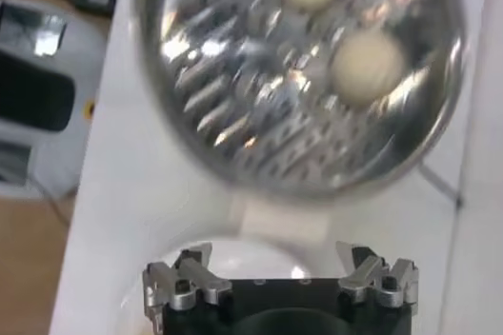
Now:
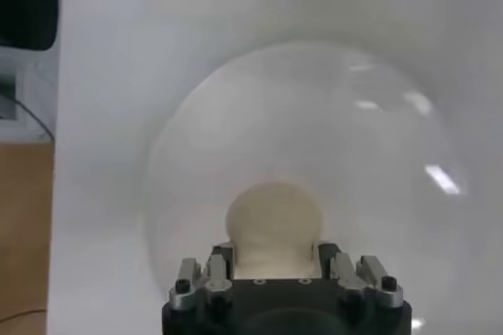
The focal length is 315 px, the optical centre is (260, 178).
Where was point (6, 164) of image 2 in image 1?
[8, 211]
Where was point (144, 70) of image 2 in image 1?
[125, 241]
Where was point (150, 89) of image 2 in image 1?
[128, 254]
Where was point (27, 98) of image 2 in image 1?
[36, 170]
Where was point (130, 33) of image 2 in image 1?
[119, 216]
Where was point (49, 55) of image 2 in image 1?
[60, 138]
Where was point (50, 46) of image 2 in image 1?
[65, 127]
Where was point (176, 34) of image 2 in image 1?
[150, 218]
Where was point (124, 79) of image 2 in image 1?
[111, 246]
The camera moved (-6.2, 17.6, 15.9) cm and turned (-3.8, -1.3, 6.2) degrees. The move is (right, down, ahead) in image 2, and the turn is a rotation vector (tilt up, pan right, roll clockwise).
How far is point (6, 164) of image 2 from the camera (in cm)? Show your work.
In image 1: (8, 211)
Lens distortion: small
With the camera's turn undone = (8, 211) rotated by (3.8, 1.3, -6.2) degrees = (25, 216)
Shift in y = 216 − 164 = 52 px
Pixels from centre = 216 − 178 = 38 px
Depth = (focal length × move down − pixels from centre × move ahead) / shift = (315 × 17.6 − 38 × 15.9) / 52 = (5544 − 604.2) / 52 = 4939.8 / 52 = 95.0 cm
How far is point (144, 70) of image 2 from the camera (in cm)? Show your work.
In image 1: (125, 241)
Lens distortion: small
With the camera's turn undone = (125, 241) rotated by (3.8, 1.3, -6.2) degrees = (141, 233)
Shift in y = 233 − 70 = 163 px
Pixels from centre = 233 − 178 = 55 px
Depth = (focal length × move down − pixels from centre × move ahead) / shift = (315 × 17.6 − 55 × 15.9) / 163 = (5544 − 874.5) / 163 = 4669.5 / 163 = 28.6 cm
